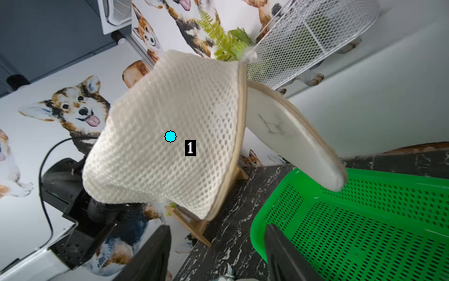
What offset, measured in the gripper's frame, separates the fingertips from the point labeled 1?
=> 36 mm left, 41 mm up, 41 mm forward
